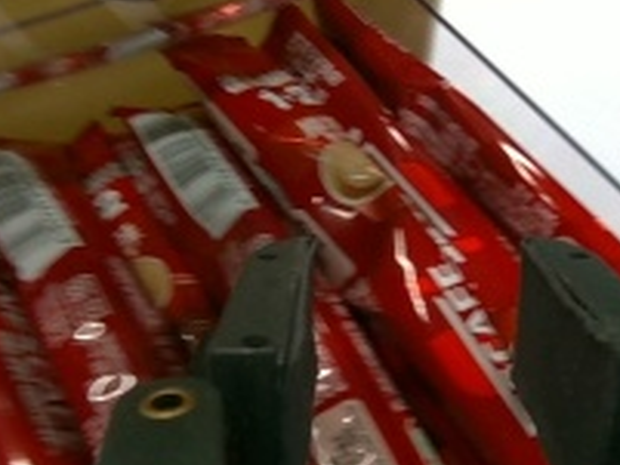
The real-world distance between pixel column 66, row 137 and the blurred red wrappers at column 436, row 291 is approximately 9.2 cm.
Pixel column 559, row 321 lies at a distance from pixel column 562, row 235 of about 5.2 cm.
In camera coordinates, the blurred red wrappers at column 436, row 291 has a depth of 11.7 cm.
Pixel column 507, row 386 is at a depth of 10.9 cm.
